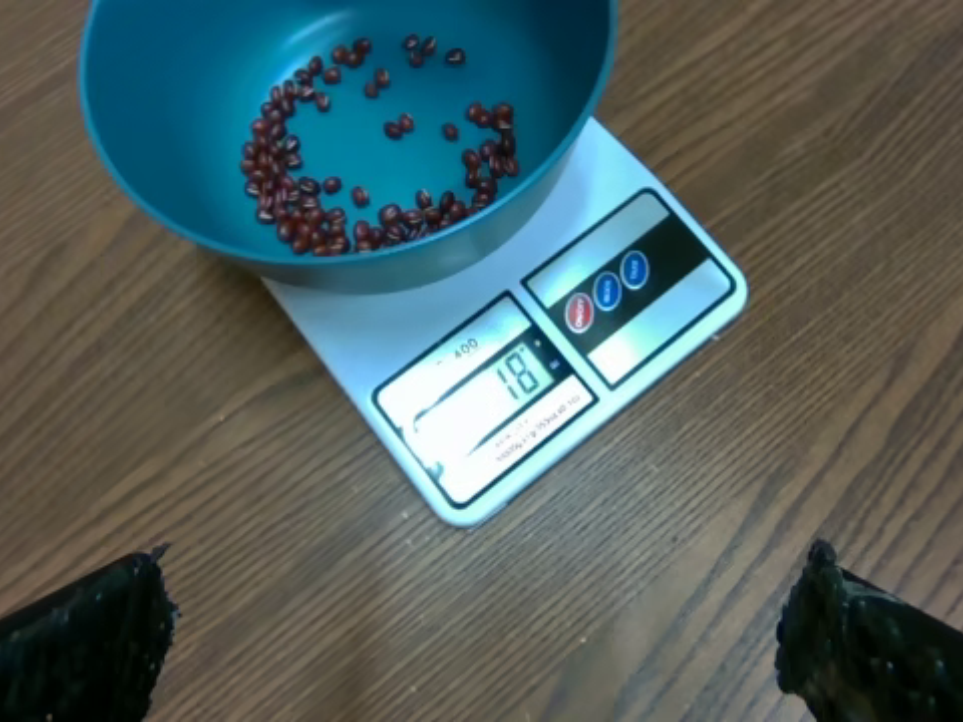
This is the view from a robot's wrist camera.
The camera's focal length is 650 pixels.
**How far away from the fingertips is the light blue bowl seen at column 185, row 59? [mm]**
234mm

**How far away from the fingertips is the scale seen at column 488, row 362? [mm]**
159mm

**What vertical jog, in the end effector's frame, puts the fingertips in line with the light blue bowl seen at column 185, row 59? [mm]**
68mm up

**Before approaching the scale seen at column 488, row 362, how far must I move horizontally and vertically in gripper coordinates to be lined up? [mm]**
1mm right, 38mm down

